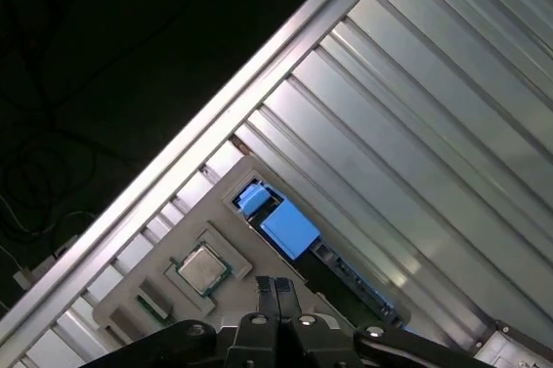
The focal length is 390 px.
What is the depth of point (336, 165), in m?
0.366
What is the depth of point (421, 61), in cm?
37.4
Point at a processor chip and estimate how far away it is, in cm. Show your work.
Position in the image: (202, 268)
Edge pixels: (188, 255), (217, 283)
Size in pixels = √((217 − 188)² + (283 − 255)²) = 40 px
Real size ≈ 3.5 cm
Depth = focal length × real size ÷ size in pixels = 390 × 3.5 ÷ 40 = 34.1 cm
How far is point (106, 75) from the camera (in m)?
1.188
